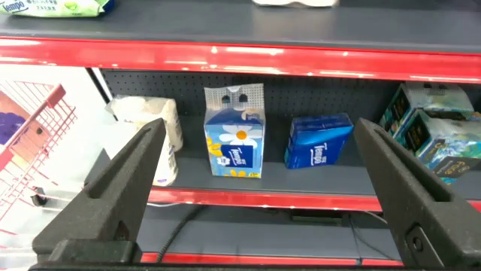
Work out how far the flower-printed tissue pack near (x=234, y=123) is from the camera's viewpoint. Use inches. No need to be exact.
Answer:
Seen from the camera, the flower-printed tissue pack near (x=234, y=123) lies at a depth of 21 inches.
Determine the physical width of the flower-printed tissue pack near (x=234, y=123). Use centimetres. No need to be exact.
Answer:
For the flower-printed tissue pack near (x=234, y=123), the width is 13 centimetres.
